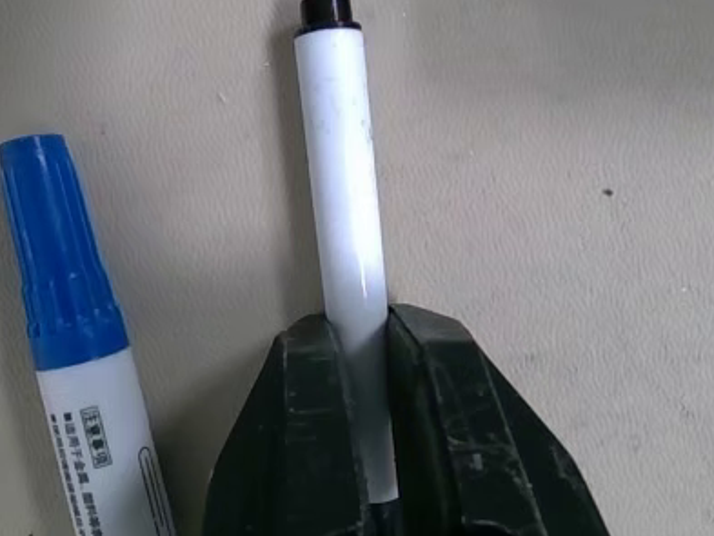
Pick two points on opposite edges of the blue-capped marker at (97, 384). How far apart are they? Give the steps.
Physical span ~ 1.3 cm
Edge pixels: (42, 398), (138, 375)
Span in pixels = sqrt((138 - 42)**2 + (398 - 375)**2) = 99 px
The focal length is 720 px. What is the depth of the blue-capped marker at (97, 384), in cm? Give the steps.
Depth = focal length * physical span / span in pixels = 720 * 1.3 / 99 = 9.5 cm
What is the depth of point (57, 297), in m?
0.097
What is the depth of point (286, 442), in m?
0.070
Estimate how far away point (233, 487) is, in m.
0.069
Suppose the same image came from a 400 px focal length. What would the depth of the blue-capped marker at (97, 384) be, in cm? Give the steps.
Depth = focal length * physical span / span in pixels = 400 * 1.3 / 99 = 5.3 cm
